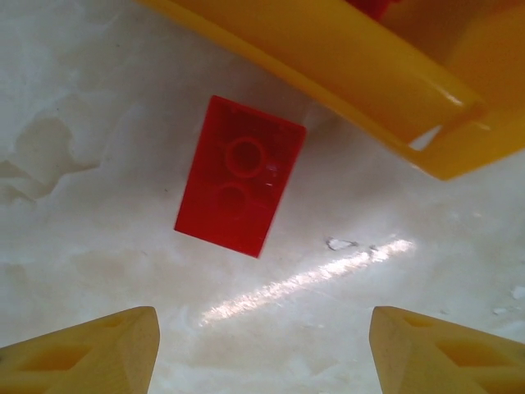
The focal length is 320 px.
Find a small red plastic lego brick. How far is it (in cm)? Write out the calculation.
Pixel: (248, 148)
Edges: (215, 243), (260, 111)
Span in the image = √((260 - 215)² + (243 - 111)²) = 139 px
True span ≈ 4.7 cm
Depth = focal length · true span / span in the image = 320 · 4.7 / 139 = 10.8 cm
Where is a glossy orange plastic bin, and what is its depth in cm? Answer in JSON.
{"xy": [432, 73], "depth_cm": 7.6}
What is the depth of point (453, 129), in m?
0.079
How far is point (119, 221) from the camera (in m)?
0.138
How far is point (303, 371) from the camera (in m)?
0.155
